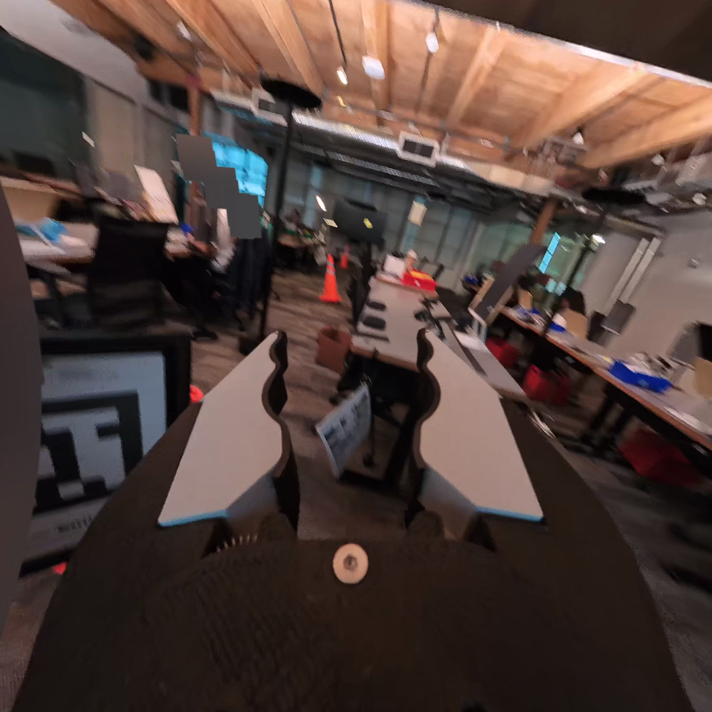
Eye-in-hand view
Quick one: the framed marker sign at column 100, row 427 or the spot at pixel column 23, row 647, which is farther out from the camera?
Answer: the spot at pixel column 23, row 647
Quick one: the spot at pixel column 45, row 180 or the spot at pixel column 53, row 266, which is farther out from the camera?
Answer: the spot at pixel column 45, row 180
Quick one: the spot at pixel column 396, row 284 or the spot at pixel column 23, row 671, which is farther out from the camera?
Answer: the spot at pixel column 396, row 284
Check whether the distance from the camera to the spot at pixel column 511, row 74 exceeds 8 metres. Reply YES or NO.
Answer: NO
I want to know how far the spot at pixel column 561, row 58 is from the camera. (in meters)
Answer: 3.31 metres
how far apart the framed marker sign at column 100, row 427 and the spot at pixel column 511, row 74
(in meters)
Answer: 5.54 metres
